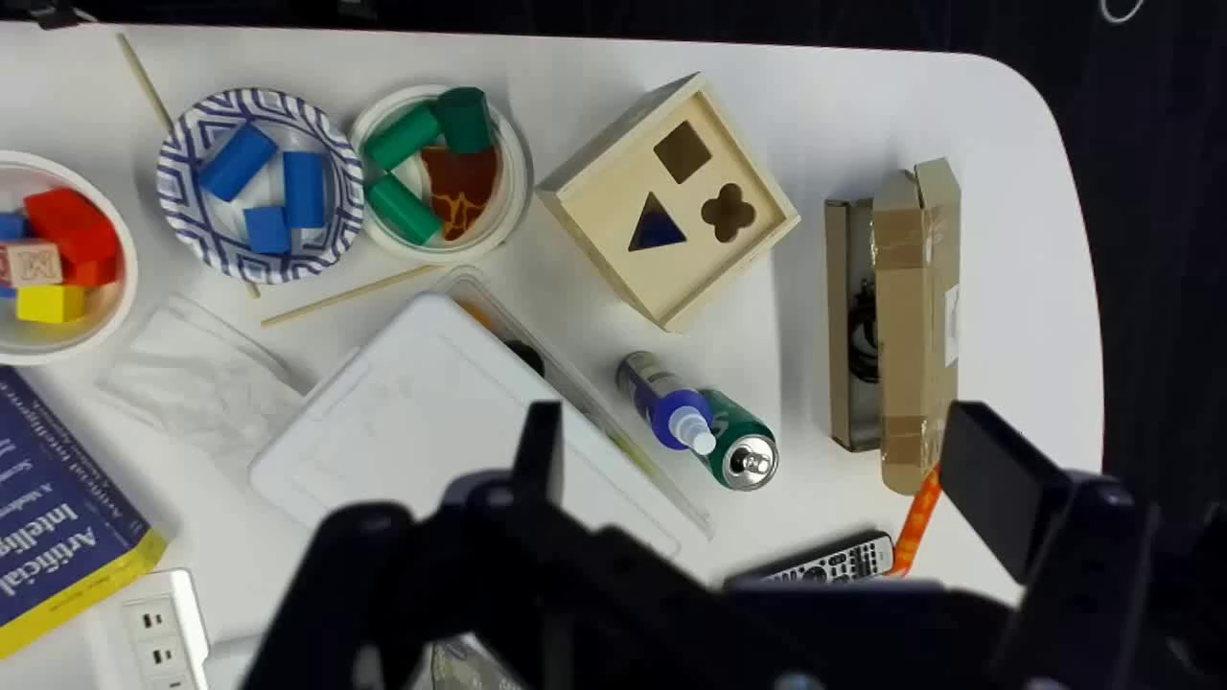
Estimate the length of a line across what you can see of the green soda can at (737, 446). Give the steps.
Real size ≈ 7.7 cm
Edges: (736, 490), (738, 404)
Size in the image = √((738 − 736)² + (490 − 404)²) = 86 px
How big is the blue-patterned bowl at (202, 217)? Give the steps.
Real size ≈ 15.1 cm
Edges: (260, 88), (260, 283)
Size in the image = 283 − 88 = 195 px
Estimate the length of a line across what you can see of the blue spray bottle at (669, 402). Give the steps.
Real size ≈ 4.5 cm
Edges: (646, 421), (689, 387)
Size in the image = √((689 − 646)² + (421 − 387)²) = 55 px
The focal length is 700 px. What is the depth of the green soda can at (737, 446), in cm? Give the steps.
Distance from the camera = focal length × real size ÷ size in the image = 700 × 7.7 ÷ 86 = 62.7 cm
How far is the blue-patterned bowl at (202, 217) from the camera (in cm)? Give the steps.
Distance from the camera = focal length × real size ÷ size in the image = 700 × 15.1 ÷ 195 = 54.2 cm
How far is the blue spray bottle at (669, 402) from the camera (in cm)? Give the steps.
Distance from the camera = focal length × real size ÷ size in the image = 700 × 4.5 ÷ 55 = 57.3 cm
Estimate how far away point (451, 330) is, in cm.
52.1
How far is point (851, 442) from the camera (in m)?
0.746
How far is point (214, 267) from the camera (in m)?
0.566
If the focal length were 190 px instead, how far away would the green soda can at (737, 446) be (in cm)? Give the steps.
Distance from the camera = focal length × real size ÷ size in the image = 190 × 7.7 ÷ 86 = 17.0 cm
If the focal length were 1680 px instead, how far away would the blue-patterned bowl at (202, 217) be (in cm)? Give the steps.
Distance from the camera = focal length × real size ÷ size in the image = 1680 × 15.1 ÷ 195 = 130.1 cm
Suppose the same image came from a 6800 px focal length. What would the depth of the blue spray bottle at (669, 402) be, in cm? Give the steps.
Distance from the camera = focal length × real size ÷ size in the image = 6800 × 4.5 ÷ 55 = 556.4 cm
